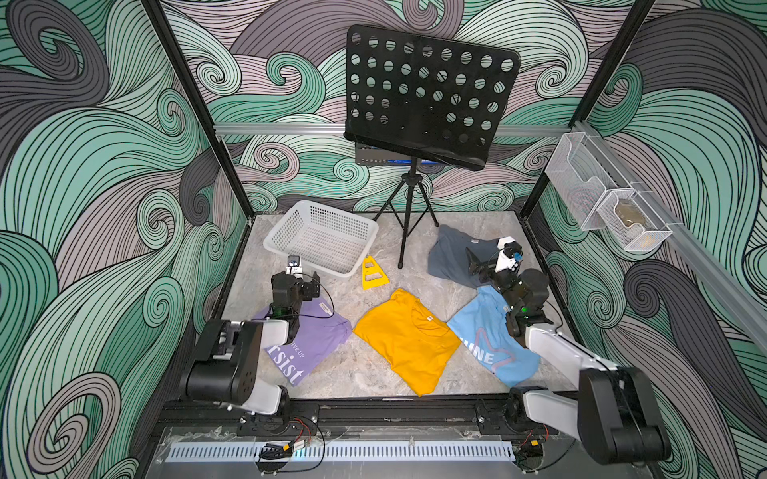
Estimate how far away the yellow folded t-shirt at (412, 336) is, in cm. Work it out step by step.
True size ≈ 23.0 cm
Edges: (386, 362), (437, 311)
Size in the image = √((437 − 386)² + (362 − 311)²) = 72 px
Focal length ≈ 290 px
Depth = focal length × true size ÷ size in the image = 290 × 23.0 ÷ 72 = 92.6 cm
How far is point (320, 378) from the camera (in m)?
0.816
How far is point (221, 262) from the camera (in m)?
1.058
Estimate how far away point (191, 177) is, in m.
0.891
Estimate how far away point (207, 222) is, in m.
0.975
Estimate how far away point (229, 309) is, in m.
0.955
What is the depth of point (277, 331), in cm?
62.8
